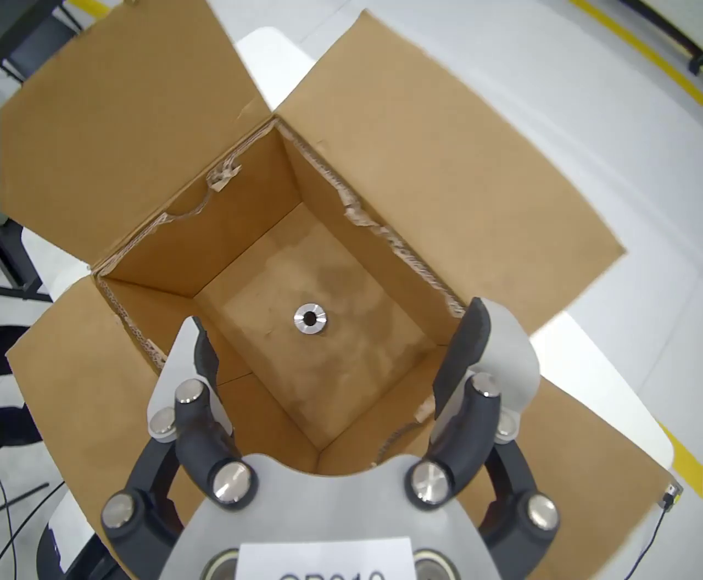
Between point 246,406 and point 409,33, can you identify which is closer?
point 246,406

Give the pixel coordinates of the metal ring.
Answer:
[310,319]

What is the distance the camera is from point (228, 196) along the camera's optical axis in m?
0.288

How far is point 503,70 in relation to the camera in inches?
44.03

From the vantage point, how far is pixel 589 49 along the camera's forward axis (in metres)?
1.125

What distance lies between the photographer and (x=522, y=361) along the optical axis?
3.08 inches

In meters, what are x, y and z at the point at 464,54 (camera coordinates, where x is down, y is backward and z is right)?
(-1.079, -1.142, 0.568)

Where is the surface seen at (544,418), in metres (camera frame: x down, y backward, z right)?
(0.083, -0.160, 0.128)

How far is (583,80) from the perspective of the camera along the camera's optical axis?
1.092m

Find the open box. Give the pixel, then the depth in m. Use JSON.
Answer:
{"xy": [440, 181], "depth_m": 0.216}

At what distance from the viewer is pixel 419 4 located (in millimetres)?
1209

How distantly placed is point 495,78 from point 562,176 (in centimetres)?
135.3

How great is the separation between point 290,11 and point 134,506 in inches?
72.21

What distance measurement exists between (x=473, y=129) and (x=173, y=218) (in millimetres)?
286

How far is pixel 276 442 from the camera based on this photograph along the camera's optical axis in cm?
28.5

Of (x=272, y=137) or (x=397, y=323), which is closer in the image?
(x=272, y=137)

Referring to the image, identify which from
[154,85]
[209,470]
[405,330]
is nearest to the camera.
[209,470]

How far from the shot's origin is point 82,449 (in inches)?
8.04

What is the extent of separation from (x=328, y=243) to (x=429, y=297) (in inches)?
7.27
